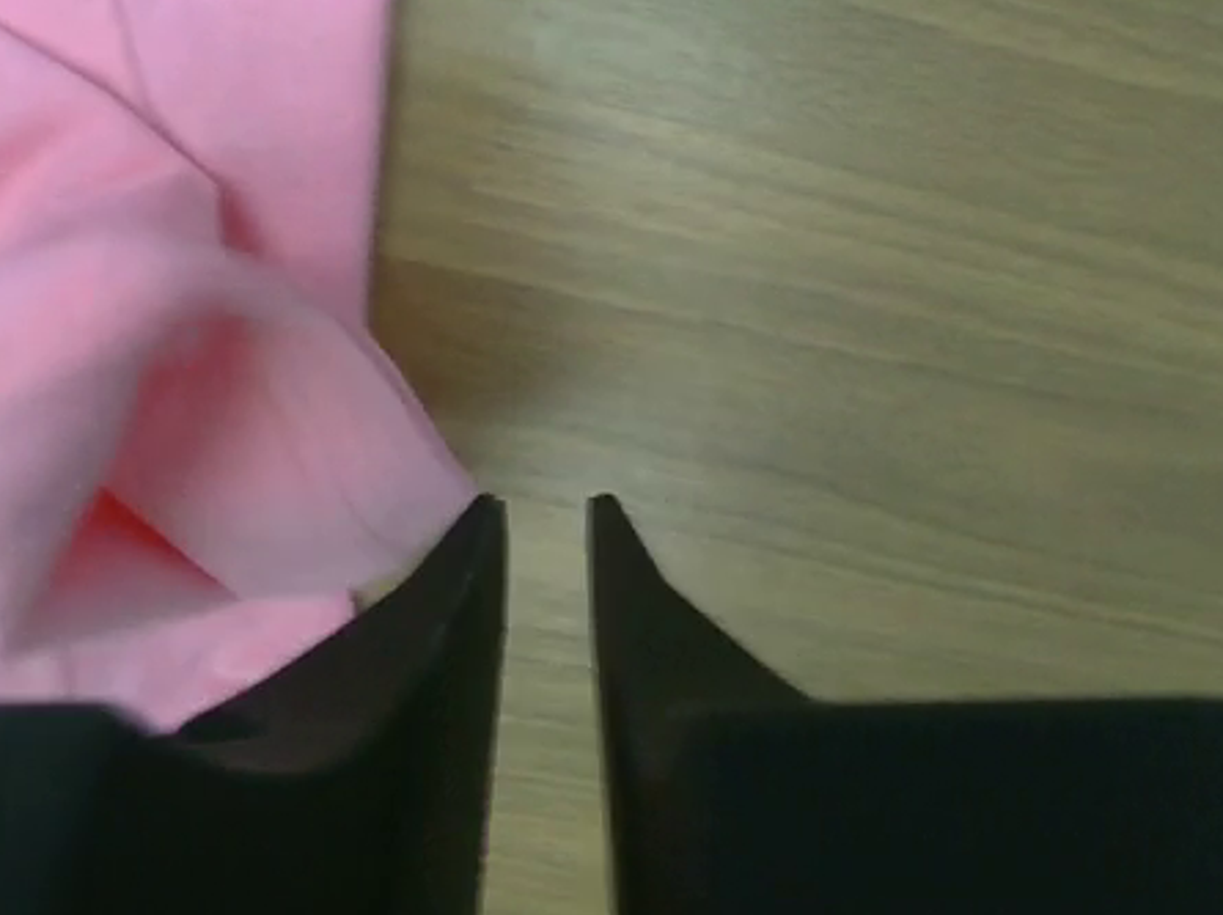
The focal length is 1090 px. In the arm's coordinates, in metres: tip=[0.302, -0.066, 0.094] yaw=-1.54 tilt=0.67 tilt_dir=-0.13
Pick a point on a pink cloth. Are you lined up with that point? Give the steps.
Pink cloth: at (61, 427)
Spot straight below the gripper: (513, 393)
Offset right in the picture: about -0.068 m
Offset up in the picture: about 0.011 m, ignoring height (the point only appears below the landing spot because of the viewpoint)
Picture right, in the arm's axes = (cos(yaw), sin(yaw)) = (cos(-1.54), sin(-1.54)) = (0.031, -1.000)
Picture up, in the arm's axes = (-sin(yaw), cos(yaw)) = (1.000, 0.031)
Move = offset right * picture right + offset up * picture up = -0.068 * (0.031, -1.000) + 0.011 * (1.000, 0.031) = (0.009, 0.068) m
Goal = tip + move = (0.302, -0.066) + (0.009, 0.068) = (0.311, 0.002) m
Length of the move = sqrt(0.009^2 + 0.068^2) = 0.069 m
Lined up (within 0.02 m)? 0.069 >= 0.02, so no
